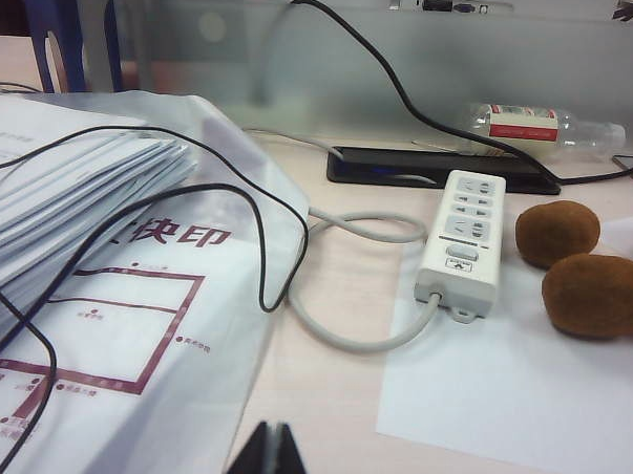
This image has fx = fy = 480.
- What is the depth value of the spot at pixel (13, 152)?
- 0.368 m
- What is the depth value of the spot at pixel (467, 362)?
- 0.312 m
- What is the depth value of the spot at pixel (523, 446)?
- 0.260 m
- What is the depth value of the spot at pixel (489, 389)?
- 0.293 m
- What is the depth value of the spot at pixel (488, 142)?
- 0.577 m
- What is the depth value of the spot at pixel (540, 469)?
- 0.248 m
